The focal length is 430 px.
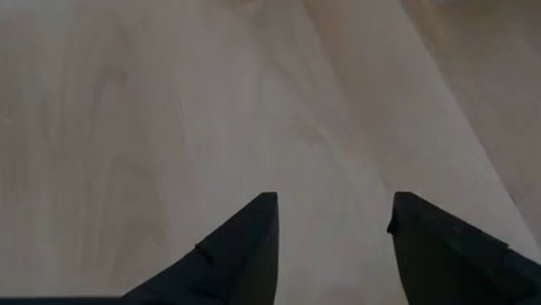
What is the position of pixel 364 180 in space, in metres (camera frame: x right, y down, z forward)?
(0.037, 0.011, 0.169)

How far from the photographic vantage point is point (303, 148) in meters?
0.178

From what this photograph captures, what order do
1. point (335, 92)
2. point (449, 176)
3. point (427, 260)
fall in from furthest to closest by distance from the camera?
point (335, 92) → point (449, 176) → point (427, 260)

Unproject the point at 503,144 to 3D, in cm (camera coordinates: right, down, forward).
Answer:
(9.3, -0.3, 16.7)

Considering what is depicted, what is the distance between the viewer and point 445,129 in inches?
6.80

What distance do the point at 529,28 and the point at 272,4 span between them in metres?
0.120

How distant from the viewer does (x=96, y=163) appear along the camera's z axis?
0.614 ft

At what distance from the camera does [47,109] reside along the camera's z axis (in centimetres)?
20.1

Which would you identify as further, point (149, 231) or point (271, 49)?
point (271, 49)

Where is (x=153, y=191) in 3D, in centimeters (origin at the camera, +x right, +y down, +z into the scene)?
(-4.7, 1.6, 17.9)

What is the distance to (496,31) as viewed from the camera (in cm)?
18.8

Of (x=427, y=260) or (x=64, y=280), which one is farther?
(x=64, y=280)

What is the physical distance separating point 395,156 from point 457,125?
0.030 m

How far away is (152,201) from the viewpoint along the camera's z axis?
6.98 inches

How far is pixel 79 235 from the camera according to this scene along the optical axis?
0.577ft

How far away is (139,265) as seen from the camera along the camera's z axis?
0.168 metres

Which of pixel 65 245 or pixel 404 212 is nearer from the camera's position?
pixel 404 212

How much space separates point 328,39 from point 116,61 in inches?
3.96

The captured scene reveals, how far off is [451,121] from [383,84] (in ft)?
0.106

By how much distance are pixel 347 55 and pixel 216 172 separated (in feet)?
0.256

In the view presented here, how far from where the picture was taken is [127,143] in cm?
18.9

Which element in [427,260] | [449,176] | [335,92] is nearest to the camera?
[427,260]

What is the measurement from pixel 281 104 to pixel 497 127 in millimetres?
90
